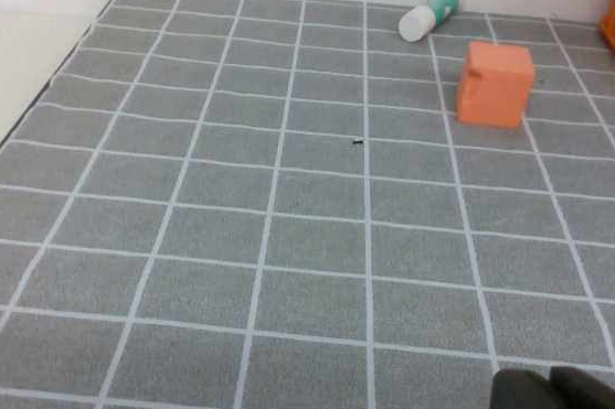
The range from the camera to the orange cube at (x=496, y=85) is 40 centimetres.
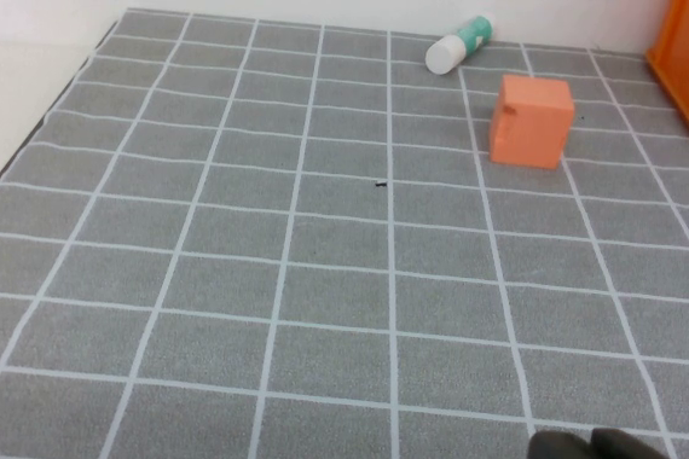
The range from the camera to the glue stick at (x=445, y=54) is 50 centimetres.
